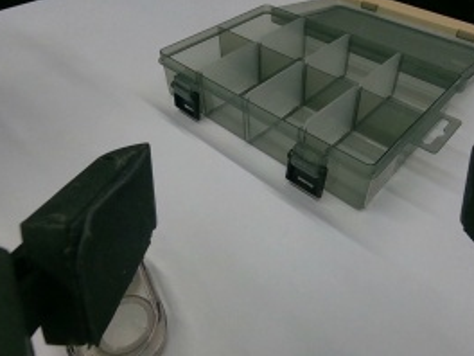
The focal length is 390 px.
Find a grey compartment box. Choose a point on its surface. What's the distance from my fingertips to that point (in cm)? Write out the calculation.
Where the fingertips would meet: at (304, 162), depth ≈ 11.2 cm
Grey compartment box: at (325, 78), depth ≈ 29.1 cm
Forward = object depth − fingertip depth = 29.1 − 11.2 = 17.9 cm
Right of the fingertips ≈ 3.0 cm
Down from the fingertips ≈ -5.2 cm
Distance = √(forward² + right² + down²) = √(17.9² + 3.0² + (-5.2)²) = 18.9 cm
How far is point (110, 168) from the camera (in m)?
0.08
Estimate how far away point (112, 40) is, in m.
0.41
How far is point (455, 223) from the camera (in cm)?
23.5
